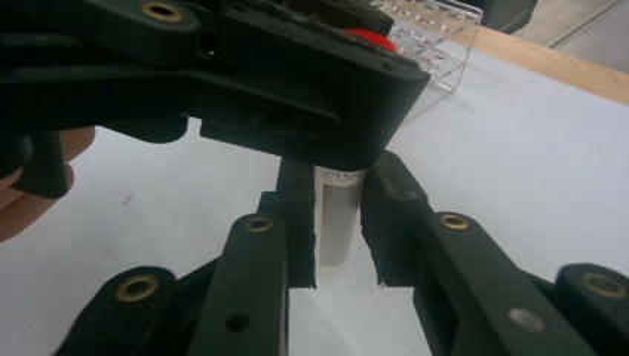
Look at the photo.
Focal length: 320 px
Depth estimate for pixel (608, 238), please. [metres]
0.198m
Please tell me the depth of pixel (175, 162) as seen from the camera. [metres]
0.257m
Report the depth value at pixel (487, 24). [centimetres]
134.4cm
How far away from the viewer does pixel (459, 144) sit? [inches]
10.1in
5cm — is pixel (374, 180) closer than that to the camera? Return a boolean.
false
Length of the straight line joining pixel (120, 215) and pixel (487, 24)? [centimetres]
156.4cm
